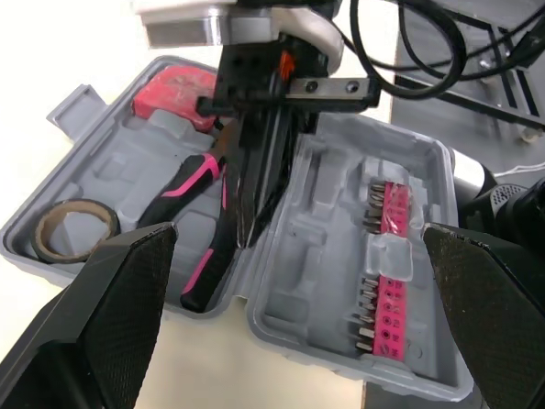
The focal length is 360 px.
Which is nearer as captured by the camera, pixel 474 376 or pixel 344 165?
pixel 474 376

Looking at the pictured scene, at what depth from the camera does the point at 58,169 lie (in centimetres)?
21.1

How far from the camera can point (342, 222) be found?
0.779 ft

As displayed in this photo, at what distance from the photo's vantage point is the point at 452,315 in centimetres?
8.7

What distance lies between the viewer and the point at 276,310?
0.630ft

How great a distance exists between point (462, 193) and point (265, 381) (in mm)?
296

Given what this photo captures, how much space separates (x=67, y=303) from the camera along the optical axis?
0.197 feet

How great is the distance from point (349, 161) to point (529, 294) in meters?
0.216

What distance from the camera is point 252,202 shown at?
181 mm

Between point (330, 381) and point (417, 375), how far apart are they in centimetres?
4.6

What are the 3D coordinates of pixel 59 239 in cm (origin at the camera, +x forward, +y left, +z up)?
(19.2, 11.5, -1.9)

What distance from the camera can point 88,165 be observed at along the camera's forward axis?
0.227 meters

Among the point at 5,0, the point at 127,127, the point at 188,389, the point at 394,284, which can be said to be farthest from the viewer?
the point at 5,0

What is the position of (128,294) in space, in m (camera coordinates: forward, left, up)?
(0.069, 0.028, -0.017)

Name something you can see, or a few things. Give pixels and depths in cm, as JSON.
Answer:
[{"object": "red tape measure", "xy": [180, 89], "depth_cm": 26.6}, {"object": "pliers", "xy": [214, 269], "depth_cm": 18.9}, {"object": "open tool case", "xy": [322, 198], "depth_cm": 24.1}, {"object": "tape roll", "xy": [48, 221], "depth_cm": 19.5}]

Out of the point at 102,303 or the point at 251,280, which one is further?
the point at 251,280

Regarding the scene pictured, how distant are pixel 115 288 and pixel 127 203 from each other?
0.161 meters

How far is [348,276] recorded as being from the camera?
21.5 cm
